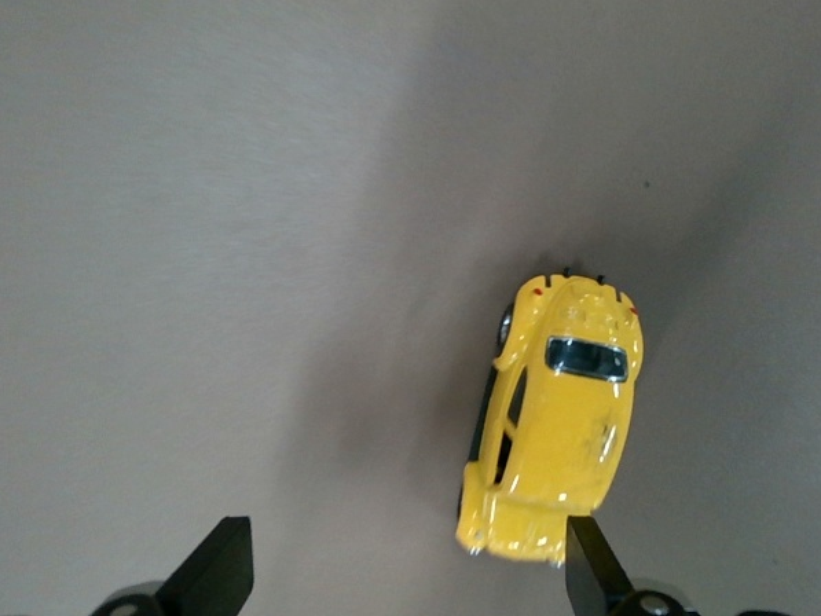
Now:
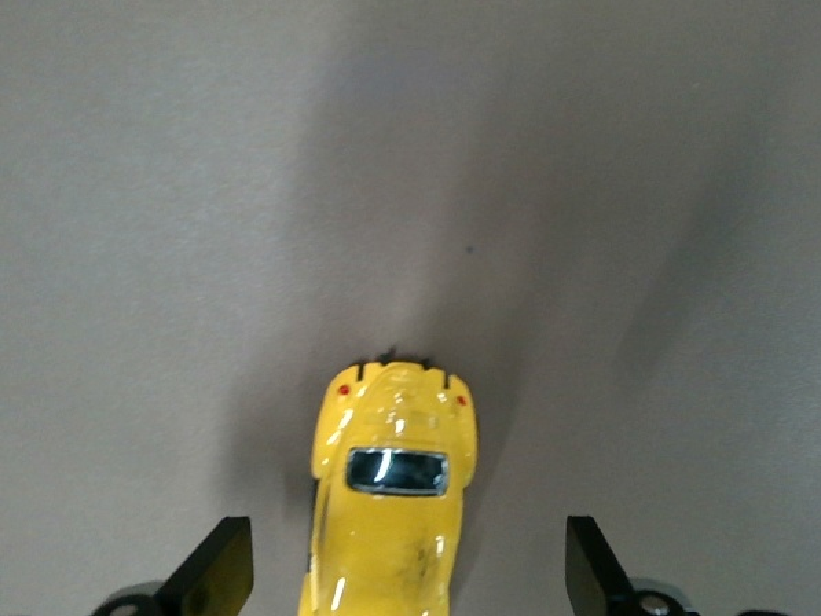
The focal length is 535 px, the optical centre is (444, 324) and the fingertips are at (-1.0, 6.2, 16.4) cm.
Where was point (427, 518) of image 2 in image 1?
[611, 399]
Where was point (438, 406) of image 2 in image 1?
[615, 313]
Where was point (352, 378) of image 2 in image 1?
[542, 284]
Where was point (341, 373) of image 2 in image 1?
[531, 280]
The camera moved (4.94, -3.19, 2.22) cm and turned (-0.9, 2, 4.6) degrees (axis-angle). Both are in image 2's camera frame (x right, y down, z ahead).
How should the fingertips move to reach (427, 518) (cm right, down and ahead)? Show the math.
Same point in image 1: (611, 399)
Lens distortion: small
With the camera's turn undone = (611, 399) rotated by (0.9, -2, -4.6) degrees = (595, 377)
Parallax in x = 595 - 427 = 168 px
Pixels from centre = 595 - 444 = 151 px
Depth = (focal length * move right - pixels from centre * move ahead) / parallax = (535 * 4.94 - 151 * 2.22) / 168 = (2642.9 - 335.22) / 168 = 2307.68 / 168 = 13.7 cm
Right of the camera = (x - centre x) * depth / focal length = (427 - 444) * 13.7 / 535 = -0.4 cm
Down from the camera = (y - centre y) * depth / focal length = (518 - 324) * 13.7 / 535 = 5.0 cm
From the fingertips = (right, down, depth) - fingertips = (-0.4, 5.0, 13.7) - (-1.0, 6.2, 16.4) = (0.6, -1.2, -2.7) cm
If I closed now, would that point be between the fingertips? maybe
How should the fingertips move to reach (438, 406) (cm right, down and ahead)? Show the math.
Same point in image 1: (615, 313)
Lens distortion: small
With the camera's turn undone = (615, 313) rotated by (0.9, -2, -4.6) degrees = (593, 292)
Parallax in x = 593 - 438 = 155 px
Pixels from centre = 593 - 444 = 149 px
Depth = (focal length * move right - pixels from centre * move ahead) / parallax = (535 * 4.94 - 149 * 2.22) / 155 = (2642.9 - 330.78) / 155 = 2312.12 / 155 = 14.9 cm
Right of the camera = (x - centre x) * depth / focal length = (438 - 444) * 14.9 / 535 = -0.2 cm
Down from the camera = (y - centre y) * depth / focal length = (406 - 324) * 14.9 / 535 = 2.3 cm
From the fingertips = (right, down, depth) - fingertips = (-0.2, 2.3, 14.9) - (-1.0, 6.2, 16.4) = (0.8, -3.9, -1.5) cm
If I closed now, would that point be between the fingertips? no
